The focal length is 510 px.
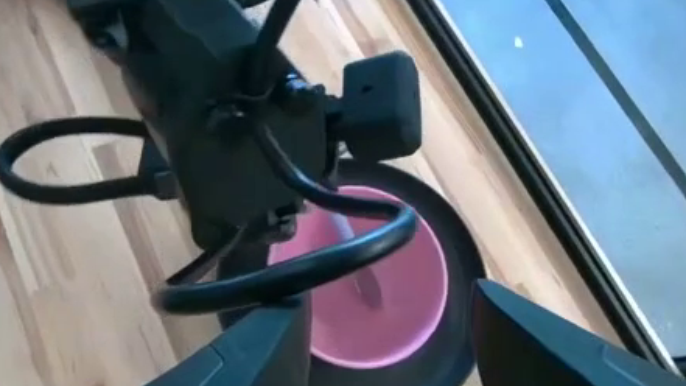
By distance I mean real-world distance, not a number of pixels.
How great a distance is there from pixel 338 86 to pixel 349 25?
0.093 metres

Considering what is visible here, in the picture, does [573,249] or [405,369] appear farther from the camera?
[573,249]

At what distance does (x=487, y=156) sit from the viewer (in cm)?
59.0

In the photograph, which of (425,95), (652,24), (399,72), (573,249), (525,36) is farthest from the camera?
(652,24)

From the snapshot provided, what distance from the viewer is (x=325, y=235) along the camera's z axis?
45.0cm

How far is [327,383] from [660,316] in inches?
60.42

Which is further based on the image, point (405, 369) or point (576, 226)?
point (576, 226)

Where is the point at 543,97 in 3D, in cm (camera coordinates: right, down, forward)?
(73.4, -34.9, 184.7)

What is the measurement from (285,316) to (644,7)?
2618mm

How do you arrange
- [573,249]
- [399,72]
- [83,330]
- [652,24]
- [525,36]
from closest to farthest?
1. [399,72]
2. [83,330]
3. [573,249]
4. [525,36]
5. [652,24]

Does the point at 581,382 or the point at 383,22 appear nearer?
the point at 581,382

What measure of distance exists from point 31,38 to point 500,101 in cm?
51.7

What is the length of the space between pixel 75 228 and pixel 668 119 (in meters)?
2.131

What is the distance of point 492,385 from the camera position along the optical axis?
0.092 meters

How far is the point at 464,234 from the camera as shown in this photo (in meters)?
0.501

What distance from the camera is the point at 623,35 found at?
2085mm

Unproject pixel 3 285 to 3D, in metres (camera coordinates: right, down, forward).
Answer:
(-0.287, 0.078, 0.422)

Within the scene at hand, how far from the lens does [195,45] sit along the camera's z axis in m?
0.197

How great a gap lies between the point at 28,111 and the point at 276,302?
0.505 m

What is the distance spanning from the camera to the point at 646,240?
167.4 cm

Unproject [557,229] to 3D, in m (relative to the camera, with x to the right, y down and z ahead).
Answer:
(0.242, 0.041, 0.562)

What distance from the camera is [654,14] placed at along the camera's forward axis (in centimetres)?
217.9

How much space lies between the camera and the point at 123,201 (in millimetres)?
474
